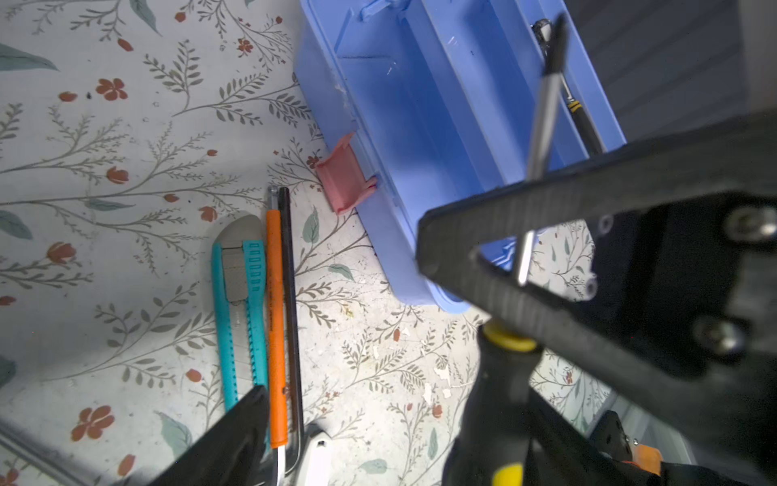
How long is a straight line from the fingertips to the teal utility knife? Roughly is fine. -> My estimate: 149mm.
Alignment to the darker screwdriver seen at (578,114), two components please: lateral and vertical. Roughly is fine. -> Shift it 199mm right and 73mm up.
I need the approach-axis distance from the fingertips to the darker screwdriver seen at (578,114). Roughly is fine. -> 243mm or so.
